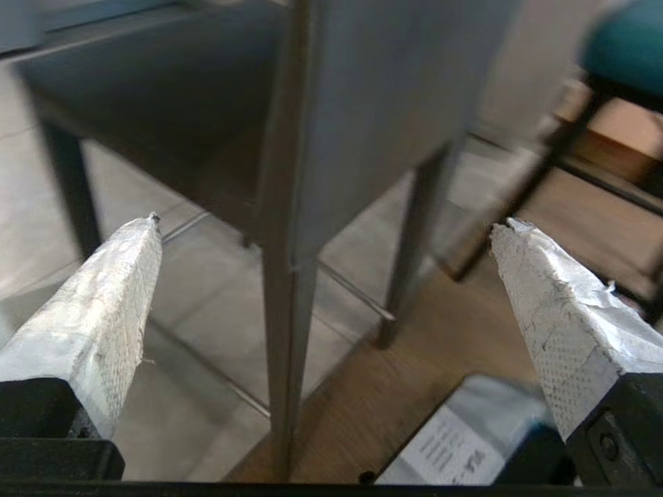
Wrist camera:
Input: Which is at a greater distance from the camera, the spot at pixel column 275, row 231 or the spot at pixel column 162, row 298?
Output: spot at pixel column 162, row 298
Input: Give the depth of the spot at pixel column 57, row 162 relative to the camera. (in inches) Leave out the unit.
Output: 20.8
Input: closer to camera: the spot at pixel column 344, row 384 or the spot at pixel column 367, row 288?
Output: spot at pixel column 344, row 384
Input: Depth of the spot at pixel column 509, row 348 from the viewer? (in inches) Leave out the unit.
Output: 42.2
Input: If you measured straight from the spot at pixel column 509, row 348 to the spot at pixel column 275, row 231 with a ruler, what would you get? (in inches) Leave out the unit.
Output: 35.3
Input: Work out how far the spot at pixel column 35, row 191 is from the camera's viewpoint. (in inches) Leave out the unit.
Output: 46.7
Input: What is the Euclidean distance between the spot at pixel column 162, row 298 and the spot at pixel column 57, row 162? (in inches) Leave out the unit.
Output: 20.3
